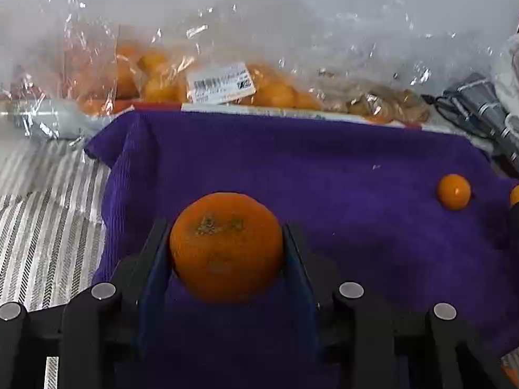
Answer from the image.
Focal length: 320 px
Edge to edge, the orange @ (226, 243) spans 4 cm.
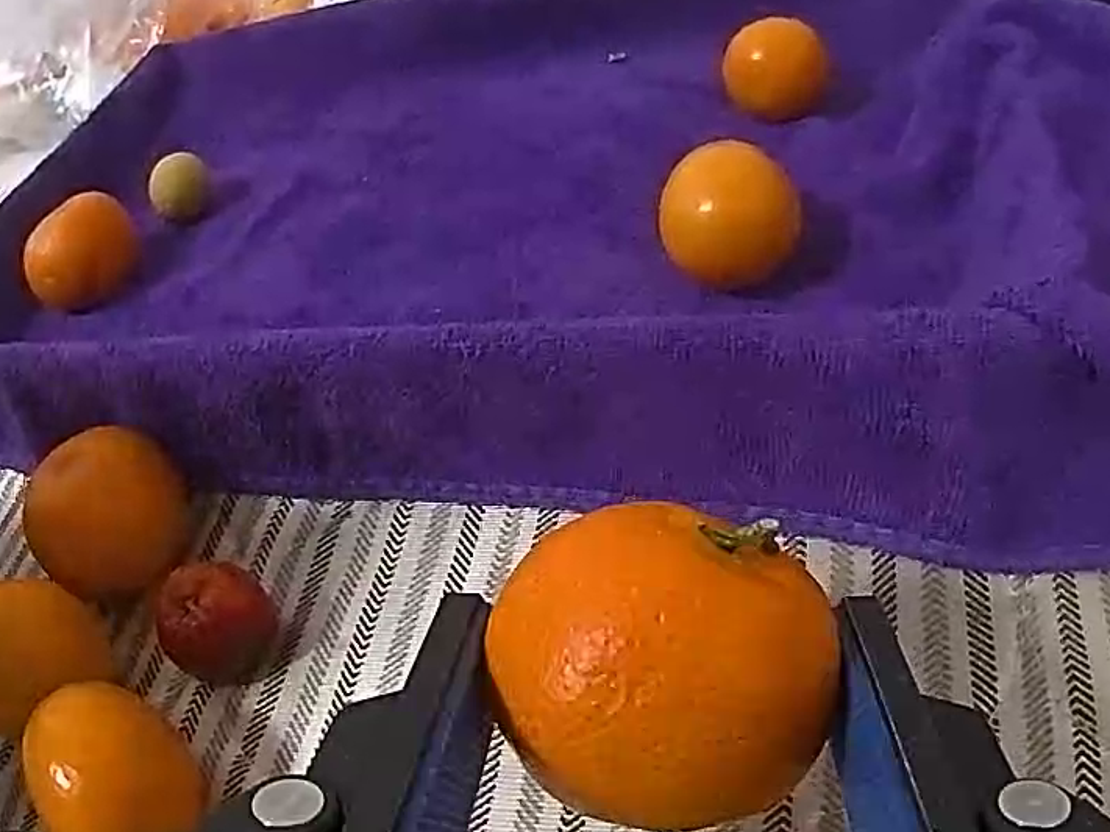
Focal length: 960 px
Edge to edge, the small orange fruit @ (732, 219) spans 3 cm.
